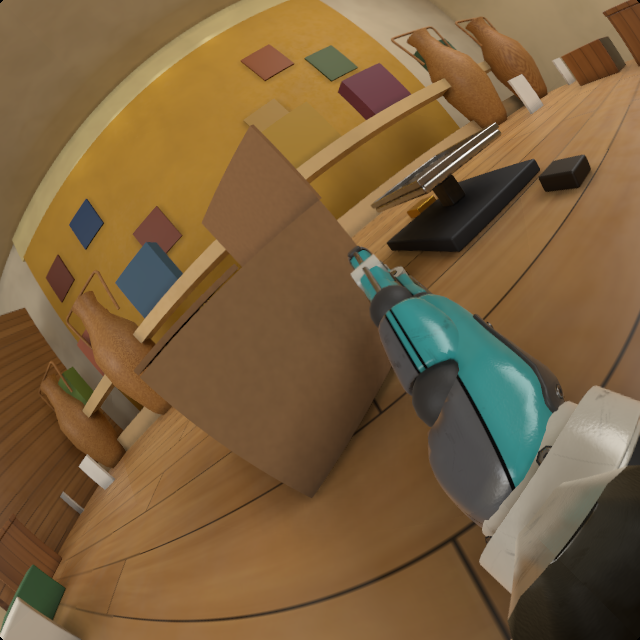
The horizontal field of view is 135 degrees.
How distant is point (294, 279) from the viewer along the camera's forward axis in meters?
0.142

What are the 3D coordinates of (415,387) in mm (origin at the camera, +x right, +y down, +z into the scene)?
(22, 15, 58)

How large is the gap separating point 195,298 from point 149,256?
56.2cm

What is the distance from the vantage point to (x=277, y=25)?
1.006 metres

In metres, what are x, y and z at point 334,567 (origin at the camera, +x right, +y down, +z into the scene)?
(0.006, 0.107, 0.083)

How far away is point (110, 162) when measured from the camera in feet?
3.686

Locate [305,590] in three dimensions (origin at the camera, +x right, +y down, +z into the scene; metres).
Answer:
(-0.006, 0.121, 0.078)

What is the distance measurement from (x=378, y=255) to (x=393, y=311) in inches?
16.17

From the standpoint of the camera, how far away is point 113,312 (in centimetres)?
135.5

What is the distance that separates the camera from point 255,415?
12.1 centimetres

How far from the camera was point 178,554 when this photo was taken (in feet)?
0.482

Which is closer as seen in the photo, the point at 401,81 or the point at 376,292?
the point at 376,292

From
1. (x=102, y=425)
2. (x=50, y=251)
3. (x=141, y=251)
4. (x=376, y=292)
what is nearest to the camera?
(x=376, y=292)

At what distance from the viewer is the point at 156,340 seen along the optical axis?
4.700ft

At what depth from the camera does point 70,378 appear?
0.939 metres

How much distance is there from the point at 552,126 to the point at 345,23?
1807mm

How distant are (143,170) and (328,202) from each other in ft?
3.663

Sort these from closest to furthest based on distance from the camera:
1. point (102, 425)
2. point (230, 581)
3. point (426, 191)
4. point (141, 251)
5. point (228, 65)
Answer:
point (230, 581), point (426, 191), point (141, 251), point (102, 425), point (228, 65)

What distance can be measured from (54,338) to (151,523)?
2159 millimetres

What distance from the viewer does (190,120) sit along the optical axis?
1.144m

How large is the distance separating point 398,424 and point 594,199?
22.9 centimetres
